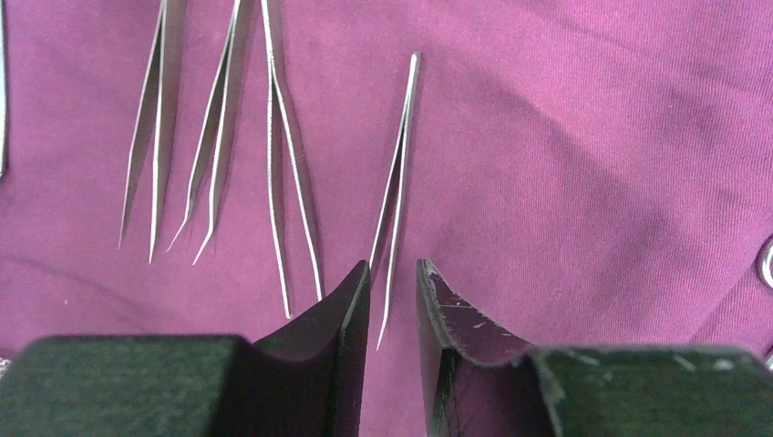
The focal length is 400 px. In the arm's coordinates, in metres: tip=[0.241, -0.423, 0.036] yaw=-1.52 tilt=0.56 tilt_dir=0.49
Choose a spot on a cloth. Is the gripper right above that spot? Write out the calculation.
Cloth: pixel (589, 218)
Where the gripper would land: (402, 252)
Error right in the image ≈ 0.069 m
Error up in the image ≈ 0.021 m
Image right, in the arm's axes = (cos(yaw), sin(yaw)) = (cos(-1.52), sin(-1.52)) = (0.051, -0.999)
Image up, in the arm's axes = (-sin(yaw), cos(yaw)) = (0.999, 0.051)
Move = error right × image right + error up × image up = 0.069 × (0.051, -0.999) + 0.021 × (0.999, 0.051) = (0.024, -0.068) m
Goal = tip + move = (0.241, -0.423) + (0.024, -0.068) = (0.265, -0.491) m
Distance to move = √(0.024² + (-0.068)²) = 0.072 m
Lined up (within 0.02 m)? 0.072 ≥ 0.02, so no
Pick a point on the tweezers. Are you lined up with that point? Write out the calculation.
Tweezers: pixel (157, 111)
Where the gripper would land: (402, 252)
Error right in the image ≈ -0.103 m
Error up in the image ≈ 0.055 m
Image right, in the arm's axes = (cos(yaw), sin(yaw)) = (cos(-1.52), sin(-1.52)) = (0.051, -0.999)
Image up, in the arm's axes = (-sin(yaw), cos(yaw)) = (0.999, 0.051)
Move = error right × image right + error up × image up = -0.103 × (0.051, -0.999) + 0.055 × (0.999, 0.051) = (0.050, 0.106) m
Goal = tip + move = (0.241, -0.423) + (0.050, 0.106) = (0.291, -0.317) m
Distance to move = √(0.050² + 0.106²) = 0.117 m
Lined up (within 0.02 m)? 0.117 ≥ 0.02, so no
